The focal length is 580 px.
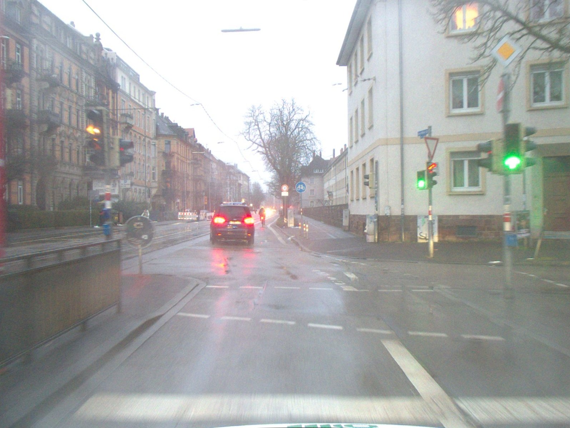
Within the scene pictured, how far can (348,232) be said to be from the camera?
110ft

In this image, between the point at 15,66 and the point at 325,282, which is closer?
the point at 15,66

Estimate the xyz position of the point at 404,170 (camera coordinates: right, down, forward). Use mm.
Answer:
(4890, -1707, 23414)

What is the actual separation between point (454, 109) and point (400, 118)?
2180mm

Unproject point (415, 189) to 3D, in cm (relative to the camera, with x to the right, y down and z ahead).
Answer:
(533, -94, 2334)

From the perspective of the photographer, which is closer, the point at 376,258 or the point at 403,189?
the point at 376,258

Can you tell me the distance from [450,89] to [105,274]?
61.2 ft

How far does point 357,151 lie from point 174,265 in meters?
18.0

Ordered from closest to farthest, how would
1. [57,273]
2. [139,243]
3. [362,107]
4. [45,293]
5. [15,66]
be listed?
1. [15,66]
2. [45,293]
3. [57,273]
4. [139,243]
5. [362,107]

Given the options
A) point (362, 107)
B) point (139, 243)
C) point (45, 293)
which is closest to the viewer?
point (45, 293)

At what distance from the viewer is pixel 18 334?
16.9ft

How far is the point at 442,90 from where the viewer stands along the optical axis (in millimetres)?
22903

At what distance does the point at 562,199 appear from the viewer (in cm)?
2179

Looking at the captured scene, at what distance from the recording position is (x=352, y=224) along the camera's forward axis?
113 feet

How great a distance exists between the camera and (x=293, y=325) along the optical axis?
7.90 m

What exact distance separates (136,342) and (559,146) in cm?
1926

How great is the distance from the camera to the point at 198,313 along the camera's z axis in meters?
8.85

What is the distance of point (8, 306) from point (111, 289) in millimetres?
2842

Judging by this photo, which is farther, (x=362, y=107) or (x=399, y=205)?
(x=362, y=107)

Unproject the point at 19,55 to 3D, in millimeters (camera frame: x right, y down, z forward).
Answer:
(-2261, -1283, 4966)

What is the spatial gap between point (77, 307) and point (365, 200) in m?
23.0

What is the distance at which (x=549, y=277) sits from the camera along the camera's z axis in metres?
12.8

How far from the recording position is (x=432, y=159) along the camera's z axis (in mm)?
18606
